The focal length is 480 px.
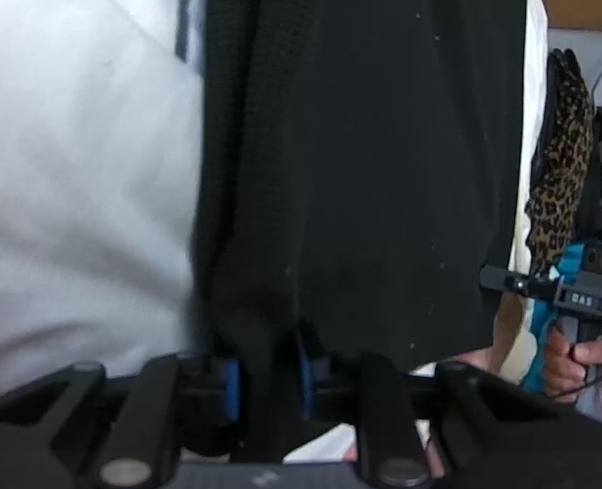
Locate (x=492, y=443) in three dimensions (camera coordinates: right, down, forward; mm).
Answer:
(30, 31, 65)

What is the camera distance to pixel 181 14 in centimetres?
11.3

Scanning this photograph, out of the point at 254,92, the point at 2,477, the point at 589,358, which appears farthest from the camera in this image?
the point at 589,358

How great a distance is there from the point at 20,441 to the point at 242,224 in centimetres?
8.7

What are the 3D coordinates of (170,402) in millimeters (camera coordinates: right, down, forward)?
(-23, 29, 80)

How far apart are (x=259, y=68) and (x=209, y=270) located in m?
0.060

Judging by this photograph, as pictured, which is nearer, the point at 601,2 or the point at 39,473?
the point at 39,473

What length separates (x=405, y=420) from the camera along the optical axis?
7.5 centimetres

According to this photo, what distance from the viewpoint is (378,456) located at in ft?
0.210

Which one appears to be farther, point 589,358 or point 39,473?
point 589,358

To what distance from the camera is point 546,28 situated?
0.494 meters

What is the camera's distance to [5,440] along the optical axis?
0.193 feet

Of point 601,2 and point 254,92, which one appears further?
point 601,2

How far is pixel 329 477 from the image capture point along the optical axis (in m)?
0.060

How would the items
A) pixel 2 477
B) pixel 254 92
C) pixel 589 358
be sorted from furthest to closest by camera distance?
1. pixel 589 358
2. pixel 254 92
3. pixel 2 477

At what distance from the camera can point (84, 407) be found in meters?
0.078

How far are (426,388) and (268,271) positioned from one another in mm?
62

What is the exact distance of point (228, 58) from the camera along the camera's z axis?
0.124 m

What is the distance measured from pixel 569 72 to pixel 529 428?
1.950 feet

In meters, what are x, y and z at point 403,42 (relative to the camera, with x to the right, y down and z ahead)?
(0.045, -0.085, 0.186)

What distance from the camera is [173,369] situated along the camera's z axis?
95 mm

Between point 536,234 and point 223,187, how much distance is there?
0.429 m

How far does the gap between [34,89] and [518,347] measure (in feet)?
1.808
